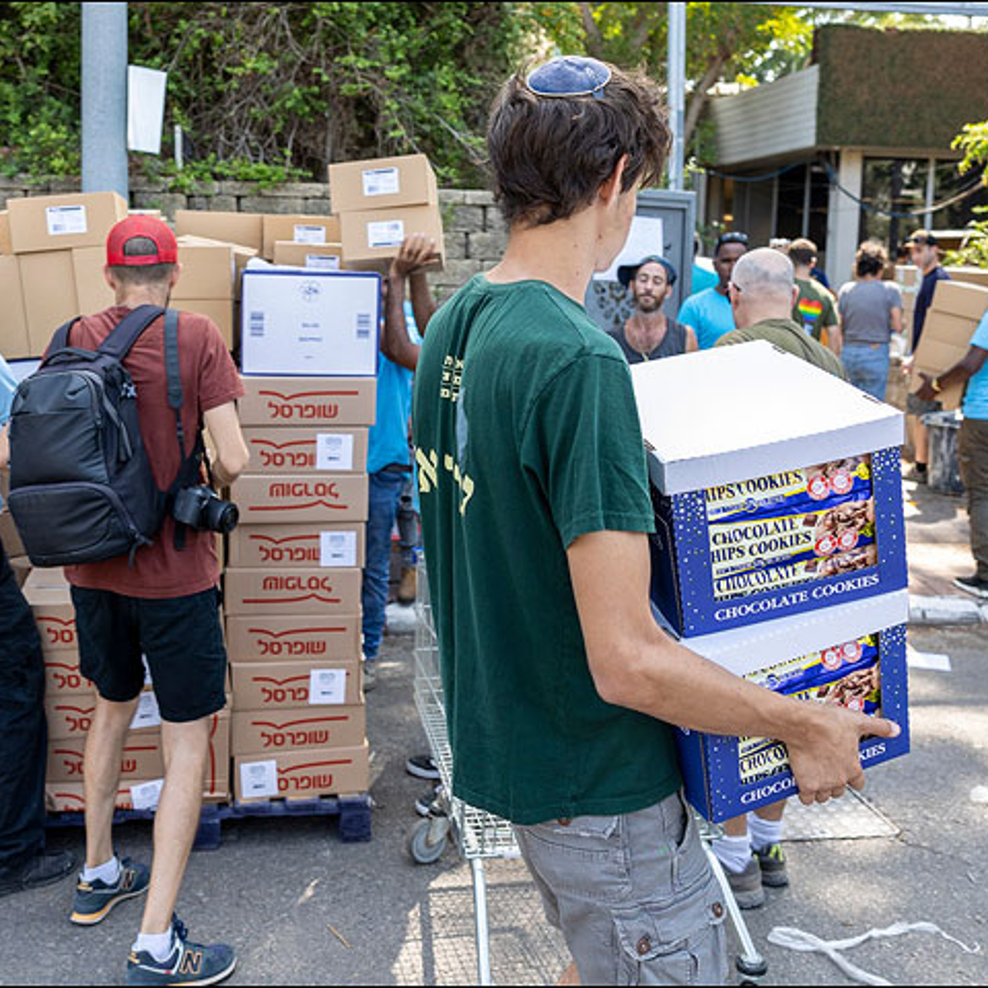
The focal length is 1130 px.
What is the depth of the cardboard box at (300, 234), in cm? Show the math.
Opposite edges: (261, 238), (339, 237)
Real span ≈ 36.6 cm
Apparent span = √((339 - 261)² + (238 - 237)²) = 78 px
Depth = focal length × real span / apparent span = 1130 × 36.6 / 78 = 530.2 cm
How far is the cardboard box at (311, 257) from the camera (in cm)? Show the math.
Opposite edges: (273, 253), (342, 256)
Real span ≈ 30.2 cm
Apparent span = √((342 - 273)² + (256 - 253)²) = 69 px
Depth = focal length × real span / apparent span = 1130 × 30.2 / 69 = 494.6 cm
